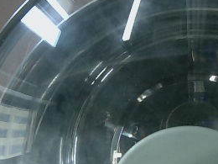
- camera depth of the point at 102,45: 24 centimeters
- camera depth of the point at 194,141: 15 centimeters
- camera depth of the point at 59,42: 22 centimeters
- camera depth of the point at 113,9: 21 centimeters
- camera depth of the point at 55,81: 23 centimeters
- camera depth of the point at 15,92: 22 centimeters
